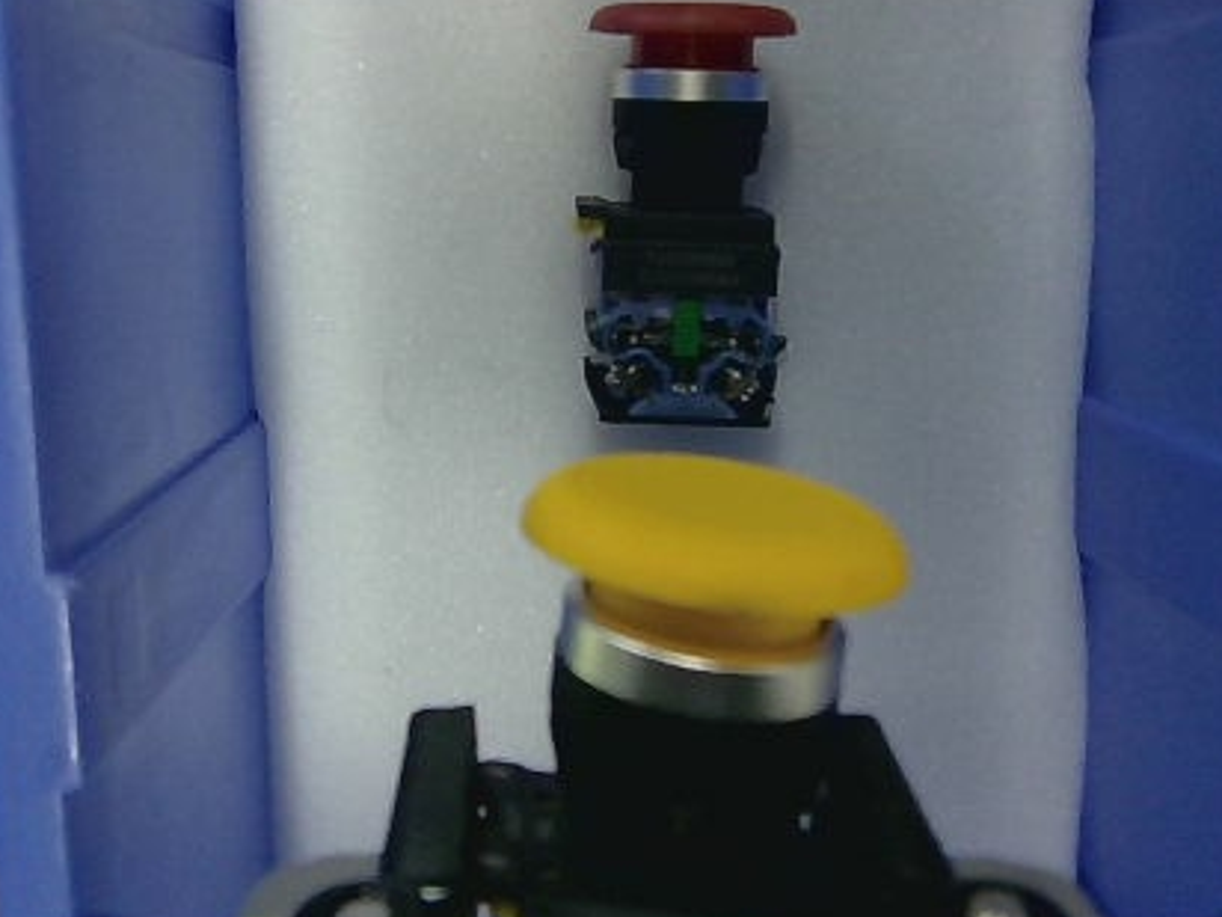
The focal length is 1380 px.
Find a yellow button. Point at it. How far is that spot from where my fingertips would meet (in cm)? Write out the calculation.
Where the fingertips would meet: at (663, 790), depth: about 16.0 cm
Yellow button: at (763, 556), depth: about 14.5 cm
Forward = object depth - fingertip depth = 14.5 - 16.0 = -1.5 cm
Right of the fingertips: about 0.9 cm
Down from the fingertips: about -3.0 cm
Total distance = sqrt(forward^2 + right^2 + down^2) = sqrt((-1.5)^2 + 0.9^2 + (-3.0)^2) = 3.5 cm
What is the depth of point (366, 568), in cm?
28.7
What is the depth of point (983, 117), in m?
0.28
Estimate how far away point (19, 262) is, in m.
0.18
